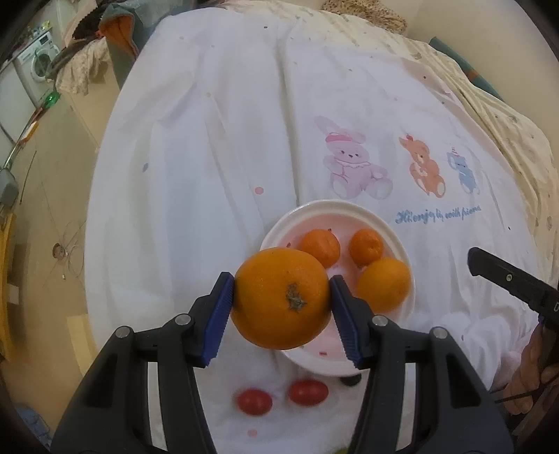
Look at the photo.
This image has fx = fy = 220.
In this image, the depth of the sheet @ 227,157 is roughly 257 millimeters.
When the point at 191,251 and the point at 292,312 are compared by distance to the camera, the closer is the point at 292,312.
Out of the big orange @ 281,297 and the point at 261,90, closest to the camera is the big orange @ 281,297.
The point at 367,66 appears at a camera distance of 458 millimeters.
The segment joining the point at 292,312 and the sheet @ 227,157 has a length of 215 millimeters.
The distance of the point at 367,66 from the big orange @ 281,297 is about 652 millimeters.
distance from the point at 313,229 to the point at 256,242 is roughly 69 millimeters
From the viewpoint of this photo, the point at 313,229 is 248 millimeters away.
